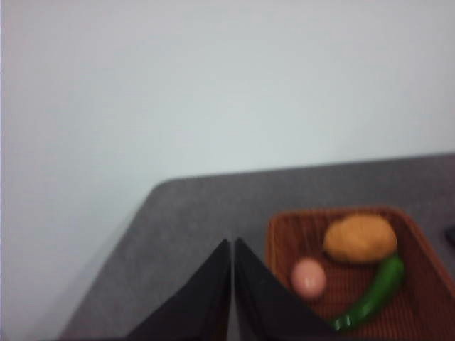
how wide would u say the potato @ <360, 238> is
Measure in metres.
Somewhere near 0.063m.
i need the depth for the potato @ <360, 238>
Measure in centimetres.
41.4cm.
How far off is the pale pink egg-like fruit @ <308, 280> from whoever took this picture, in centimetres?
Approximately 38.7cm.
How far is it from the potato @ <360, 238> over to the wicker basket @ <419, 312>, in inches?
That's roughly 3.9in.
